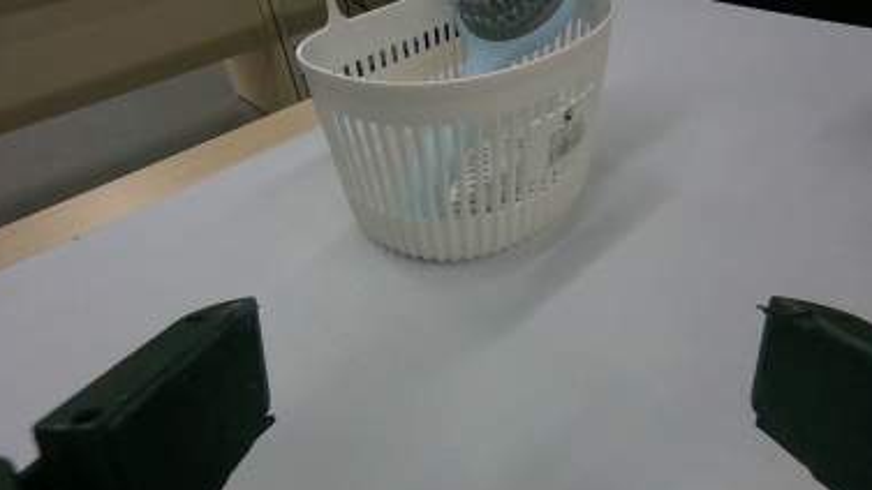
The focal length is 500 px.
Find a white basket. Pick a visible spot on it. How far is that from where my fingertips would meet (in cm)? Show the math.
Where the fingertips would meet: pixel (515, 306), depth ≈ 11.2 cm
White basket: pixel (463, 151), depth ≈ 21.4 cm
Ahead = object depth - fingertip depth = 21.4 - 11.2 = 10.2 cm
Right of the fingertips ≈ -1.2 cm
Down from the fingertips ≈ -6.0 cm
Distance = sqrt(ahead^2 + right^2 + down^2) = sqrt(10.2^2 + (-1.2)^2 + (-6.0)^2) = 11.9 cm
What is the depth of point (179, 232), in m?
0.31
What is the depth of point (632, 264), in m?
0.26
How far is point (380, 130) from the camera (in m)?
0.21
